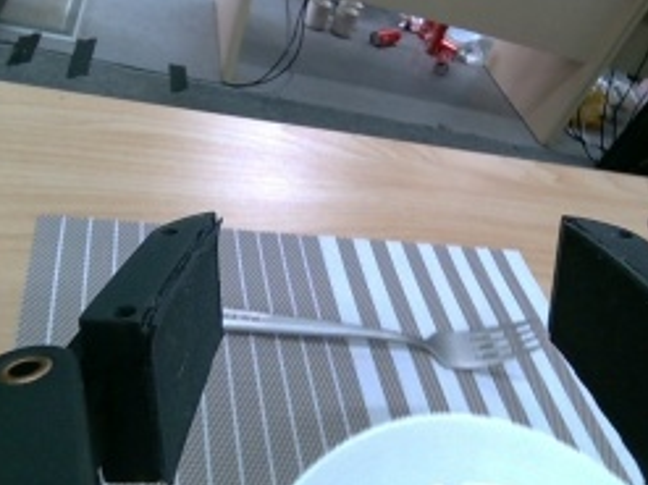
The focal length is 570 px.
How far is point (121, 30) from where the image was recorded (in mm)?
1771

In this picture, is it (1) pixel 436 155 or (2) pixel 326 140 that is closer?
(2) pixel 326 140

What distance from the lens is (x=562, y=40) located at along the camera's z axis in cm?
177.0

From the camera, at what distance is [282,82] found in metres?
1.826

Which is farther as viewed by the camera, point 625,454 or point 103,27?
point 103,27

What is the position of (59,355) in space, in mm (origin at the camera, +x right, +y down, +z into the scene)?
(-30, 13, 65)

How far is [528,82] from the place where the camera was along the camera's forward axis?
2.152 m

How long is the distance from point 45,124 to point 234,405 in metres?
0.211

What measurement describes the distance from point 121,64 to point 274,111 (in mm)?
456

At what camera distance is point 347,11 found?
2.184m

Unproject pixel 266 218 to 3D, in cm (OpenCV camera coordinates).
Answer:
(-3.4, -1.4, 34.3)

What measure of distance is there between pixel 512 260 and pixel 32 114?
12.70 inches

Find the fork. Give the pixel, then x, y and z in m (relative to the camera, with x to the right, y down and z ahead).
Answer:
[386,334], at (0.034, 0.049, 0.305)

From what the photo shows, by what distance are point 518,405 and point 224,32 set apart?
1.746 metres

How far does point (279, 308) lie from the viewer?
0.978ft

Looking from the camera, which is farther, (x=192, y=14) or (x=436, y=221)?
(x=192, y=14)

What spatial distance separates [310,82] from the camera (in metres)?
1.883

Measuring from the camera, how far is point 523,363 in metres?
0.323
